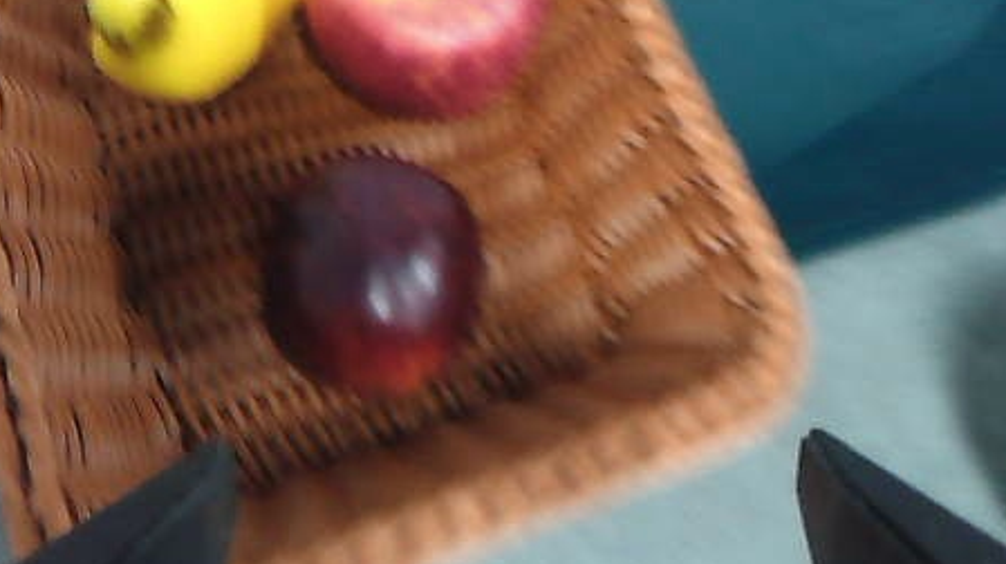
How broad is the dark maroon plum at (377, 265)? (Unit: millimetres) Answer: 53
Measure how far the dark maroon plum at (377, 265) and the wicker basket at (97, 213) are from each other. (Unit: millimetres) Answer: 97
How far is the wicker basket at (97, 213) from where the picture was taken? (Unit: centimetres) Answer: 28.7
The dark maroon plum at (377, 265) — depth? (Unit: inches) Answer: 9.5
